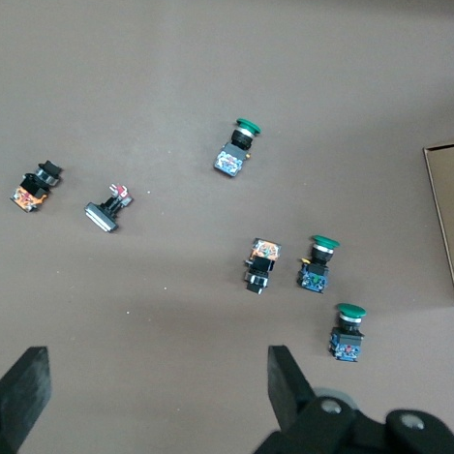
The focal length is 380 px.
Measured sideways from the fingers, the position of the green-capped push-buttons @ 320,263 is 0.21 metres right.
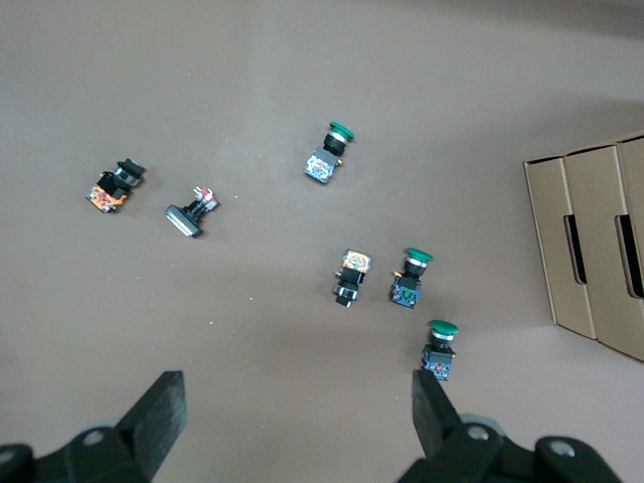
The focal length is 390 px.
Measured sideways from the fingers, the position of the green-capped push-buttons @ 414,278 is 0.14 metres right.
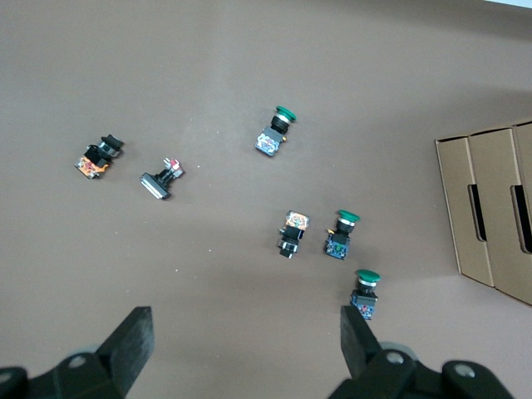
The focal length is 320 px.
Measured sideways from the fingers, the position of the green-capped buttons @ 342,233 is 0.14 metres right.
